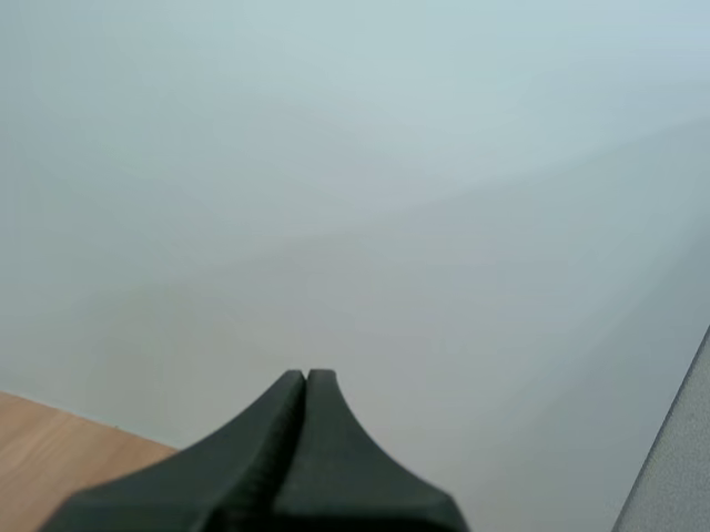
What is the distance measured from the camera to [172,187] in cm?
45.0

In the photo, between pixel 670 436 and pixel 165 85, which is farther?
pixel 670 436

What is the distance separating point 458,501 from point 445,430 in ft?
0.307

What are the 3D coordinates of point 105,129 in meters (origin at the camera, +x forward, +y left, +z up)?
(0.439, 0.260, 0.146)

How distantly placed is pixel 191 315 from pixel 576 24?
50.5 cm

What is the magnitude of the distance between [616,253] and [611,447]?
230mm

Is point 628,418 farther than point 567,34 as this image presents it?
Yes

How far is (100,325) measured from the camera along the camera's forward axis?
471 mm

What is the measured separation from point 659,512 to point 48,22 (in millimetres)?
821

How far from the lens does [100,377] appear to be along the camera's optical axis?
480mm

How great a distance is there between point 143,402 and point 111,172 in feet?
0.843

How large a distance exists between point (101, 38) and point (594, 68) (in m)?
0.502

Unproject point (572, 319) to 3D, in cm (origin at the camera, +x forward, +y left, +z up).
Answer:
(47.8, -24.1, -5.5)

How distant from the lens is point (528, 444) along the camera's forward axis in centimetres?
49.9

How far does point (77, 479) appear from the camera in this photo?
402 millimetres

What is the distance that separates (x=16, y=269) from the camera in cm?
46.0

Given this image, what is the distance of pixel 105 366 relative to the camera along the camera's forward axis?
47.8cm

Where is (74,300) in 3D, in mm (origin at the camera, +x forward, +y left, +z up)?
(466, 309, -33)

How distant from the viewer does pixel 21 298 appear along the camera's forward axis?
46.5 centimetres

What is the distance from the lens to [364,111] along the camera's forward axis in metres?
0.442
